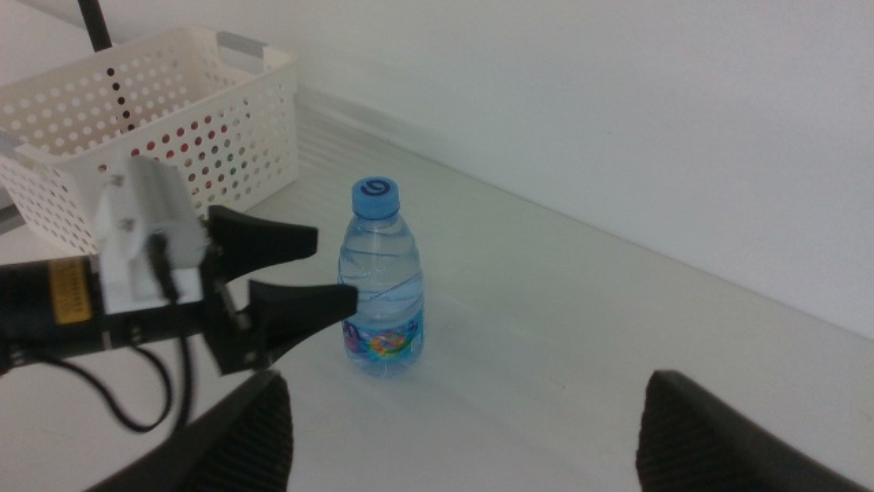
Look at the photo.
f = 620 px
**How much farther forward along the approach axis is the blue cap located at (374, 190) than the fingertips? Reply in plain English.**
Ignoring sideways offset, the blue cap located at (374, 190) is ahead of the fingertips along the gripper's pointing direction by 294 mm.

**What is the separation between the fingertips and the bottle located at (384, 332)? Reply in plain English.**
Distance from the claw tips to the bottle located at (384, 332) is estimated at 335 mm.

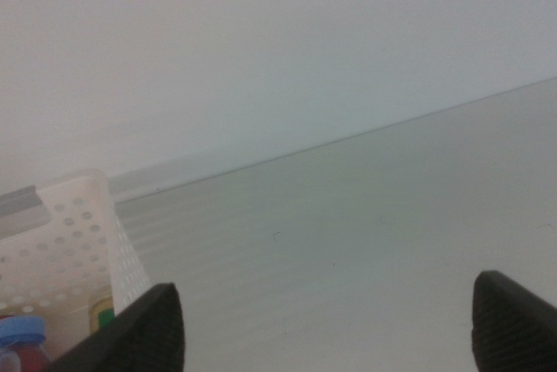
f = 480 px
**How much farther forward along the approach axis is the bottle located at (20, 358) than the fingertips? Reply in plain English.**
Ignoring sideways offset, the bottle located at (20, 358) is ahead of the fingertips along the gripper's pointing direction by 153 mm.

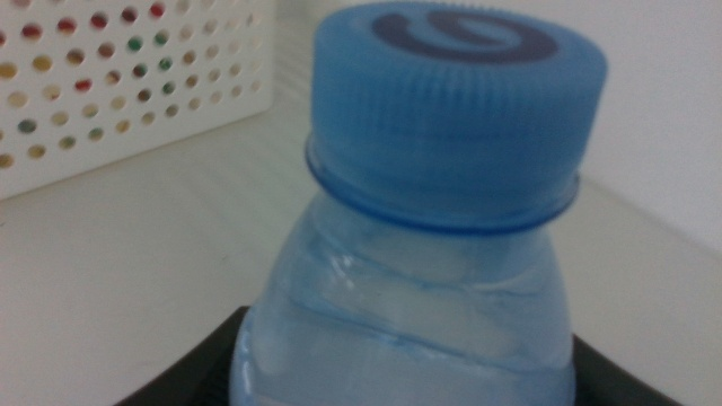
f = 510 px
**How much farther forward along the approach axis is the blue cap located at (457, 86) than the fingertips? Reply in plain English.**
Ignoring sideways offset, the blue cap located at (457, 86) is ahead of the fingertips along the gripper's pointing direction by 326 mm.

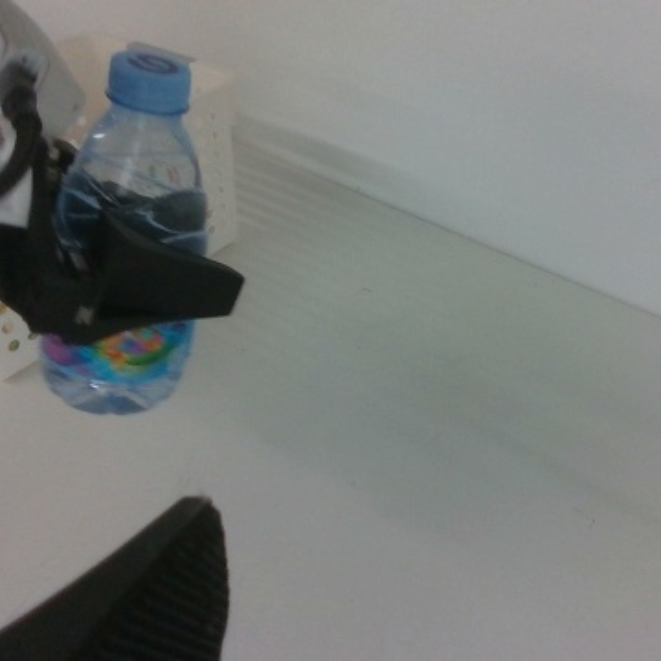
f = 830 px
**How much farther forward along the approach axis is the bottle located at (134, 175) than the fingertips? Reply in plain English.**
Ignoring sideways offset, the bottle located at (134, 175) is ahead of the fingertips along the gripper's pointing direction by 233 mm.

